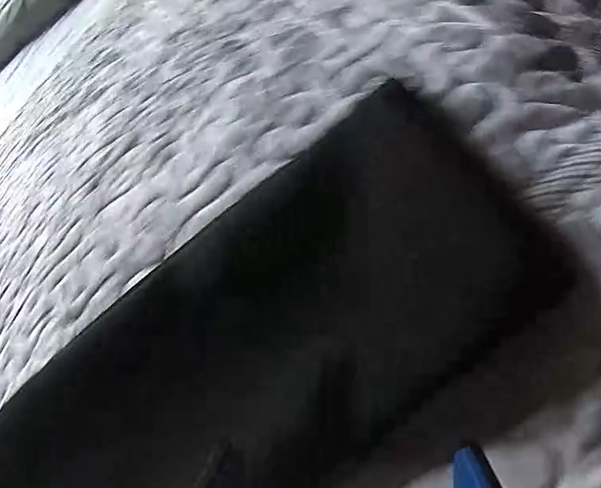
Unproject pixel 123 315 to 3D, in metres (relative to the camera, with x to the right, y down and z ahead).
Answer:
(-0.082, 0.030, 0.216)

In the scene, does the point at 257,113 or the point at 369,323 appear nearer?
the point at 369,323

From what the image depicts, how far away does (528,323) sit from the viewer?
14.6 cm

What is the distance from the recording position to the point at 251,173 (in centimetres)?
22.9

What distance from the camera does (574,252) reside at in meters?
0.147

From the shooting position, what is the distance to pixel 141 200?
0.882 feet

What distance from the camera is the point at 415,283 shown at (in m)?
0.163

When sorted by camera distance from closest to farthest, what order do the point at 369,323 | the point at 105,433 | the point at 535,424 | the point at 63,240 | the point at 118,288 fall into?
the point at 535,424 < the point at 369,323 < the point at 105,433 < the point at 118,288 < the point at 63,240

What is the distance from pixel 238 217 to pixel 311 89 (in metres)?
0.081

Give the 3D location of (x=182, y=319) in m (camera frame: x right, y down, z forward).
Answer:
(-0.050, 0.030, 0.200)

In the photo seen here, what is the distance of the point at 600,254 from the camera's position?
0.470 feet

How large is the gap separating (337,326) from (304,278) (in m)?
0.023

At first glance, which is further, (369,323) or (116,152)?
(116,152)

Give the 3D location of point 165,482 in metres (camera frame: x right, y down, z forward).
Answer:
(-0.057, 0.094, 0.178)

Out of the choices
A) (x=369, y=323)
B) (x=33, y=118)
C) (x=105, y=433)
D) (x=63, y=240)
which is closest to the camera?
(x=369, y=323)

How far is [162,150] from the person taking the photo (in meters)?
0.281

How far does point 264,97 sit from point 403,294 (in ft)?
0.469

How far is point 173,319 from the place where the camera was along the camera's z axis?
20.3 centimetres

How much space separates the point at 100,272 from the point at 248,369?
129mm

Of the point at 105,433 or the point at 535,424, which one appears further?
the point at 105,433

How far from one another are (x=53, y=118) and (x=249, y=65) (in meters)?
0.294

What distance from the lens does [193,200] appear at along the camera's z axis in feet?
0.798

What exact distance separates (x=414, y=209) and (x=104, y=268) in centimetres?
17.5
